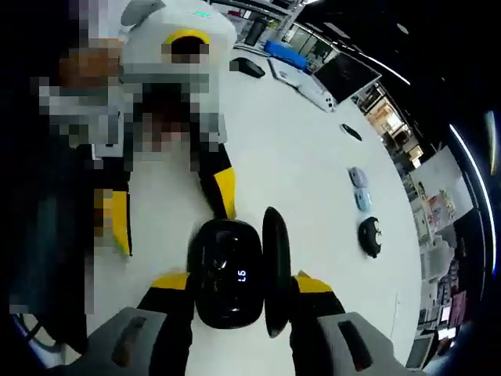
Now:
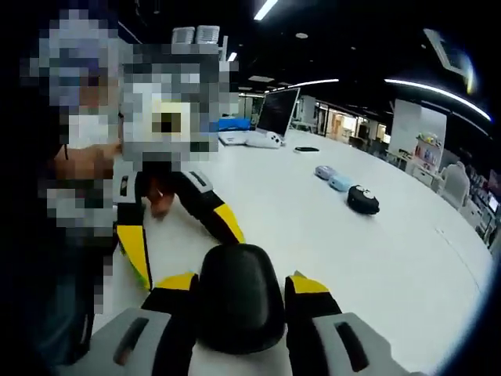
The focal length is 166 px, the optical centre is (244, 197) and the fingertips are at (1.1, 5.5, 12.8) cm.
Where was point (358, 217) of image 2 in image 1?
[359, 249]
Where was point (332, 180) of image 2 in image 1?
[360, 193]
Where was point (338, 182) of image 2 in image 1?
[363, 200]
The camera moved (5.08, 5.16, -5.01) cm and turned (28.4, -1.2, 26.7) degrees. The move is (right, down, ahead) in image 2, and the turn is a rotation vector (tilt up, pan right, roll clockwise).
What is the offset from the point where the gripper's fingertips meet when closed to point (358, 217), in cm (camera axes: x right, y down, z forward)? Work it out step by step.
Same point in image 1: (359, 249)
Lens distortion: too large to triangulate
Estimated depth ~ 21.9 cm
Right of the camera ~ 18.3 cm
Down from the camera ~ 3.1 cm
From the fingertips = (right, down, depth) - fingertips = (18.3, 3.1, 21.9) - (1.1, 5.5, 12.8) = (17.2, -2.4, 9.1) cm
Would closing now pinch that exact spot? no
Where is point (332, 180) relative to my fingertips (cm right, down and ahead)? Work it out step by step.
Same point in image 1: (360, 193)
Lens distortion: too large to triangulate
Estimated depth ~ 31.2 cm
Right of the camera ~ 18.4 cm
Down from the camera ~ -3.7 cm
From the fingertips = (right, down, depth) - fingertips = (18.4, -3.7, 31.2) - (1.1, 5.5, 12.8) = (17.3, -9.2, 18.4) cm
Would closing now pinch that exact spot? no
